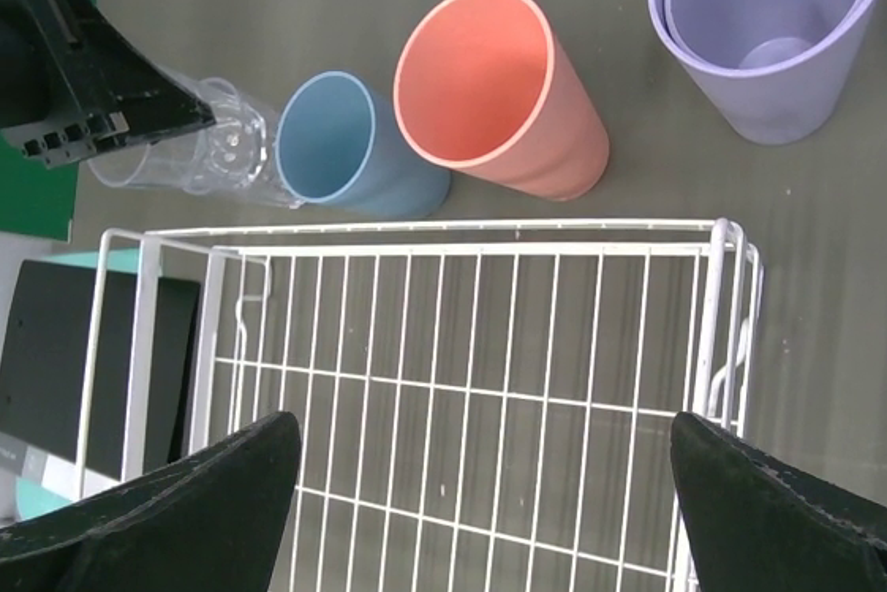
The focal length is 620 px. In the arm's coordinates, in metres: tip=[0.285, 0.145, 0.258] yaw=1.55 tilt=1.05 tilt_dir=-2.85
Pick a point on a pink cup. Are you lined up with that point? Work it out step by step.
Pink cup: pixel (494, 105)
Where the gripper would land if lowered vertically: (681, 414)
Error right in the image ≈ -0.093 m
Error up in the image ≈ 0.181 m
Image right, in the arm's axes = (cos(yaw), sin(yaw)) = (cos(1.55), sin(1.55)) = (0.021, 1.000)
Image up, in the arm's axes = (-sin(yaw), cos(yaw)) = (-1.000, 0.021)
Move = error right × image right + error up × image up = -0.093 × (0.021, 1.000) + 0.181 × (-1.000, 0.021) = (-0.183, -0.089) m
Target = tip + move = (0.285, 0.145) + (-0.183, -0.089) = (0.102, 0.056) m
Distance to move = √((-0.183)² + (-0.089)²) = 0.203 m
Lined up (within 0.02 m)? 0.203 ≥ 0.02, so no
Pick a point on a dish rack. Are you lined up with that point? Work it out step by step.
Dish rack: pixel (487, 379)
Where the gripper would land if lowered vertically: (681, 414)
Error right in the image ≈ -0.128 m
Error up in the image ≈ 0.021 m
Image right, in the arm's axes = (cos(yaw), sin(yaw)) = (cos(1.55), sin(1.55)) = (0.021, 1.000)
Image up, in the arm's axes = (-sin(yaw), cos(yaw)) = (-1.000, 0.021)
Move = error right × image right + error up × image up = -0.128 × (0.021, 1.000) + 0.021 × (-1.000, 0.021) = (-0.024, -0.128) m
Target = tip + move = (0.285, 0.145) + (-0.024, -0.128) = (0.261, 0.017) m
Distance to move = √((-0.024)² + (-0.128)²) = 0.130 m
Lined up (within 0.02 m)? 0.130 ≥ 0.02, so no
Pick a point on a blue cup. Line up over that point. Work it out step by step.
Blue cup: pixel (343, 154)
Where the gripper would land if lowered vertically: (681, 414)
Error right in the image ≈ -0.207 m
Error up in the image ≈ 0.171 m
Image right, in the arm's axes = (cos(yaw), sin(yaw)) = (cos(1.55), sin(1.55)) = (0.021, 1.000)
Image up, in the arm's axes = (-sin(yaw), cos(yaw)) = (-1.000, 0.021)
Move = error right × image right + error up × image up = -0.207 × (0.021, 1.000) + 0.171 × (-1.000, 0.021) = (-0.175, -0.203) m
Target = tip + move = (0.285, 0.145) + (-0.175, -0.203) = (0.110, -0.058) m
Distance to move = √((-0.175)² + (-0.203)²) = 0.268 m
Already lined up (within 0.02 m)? 0.268 ≥ 0.02, so no
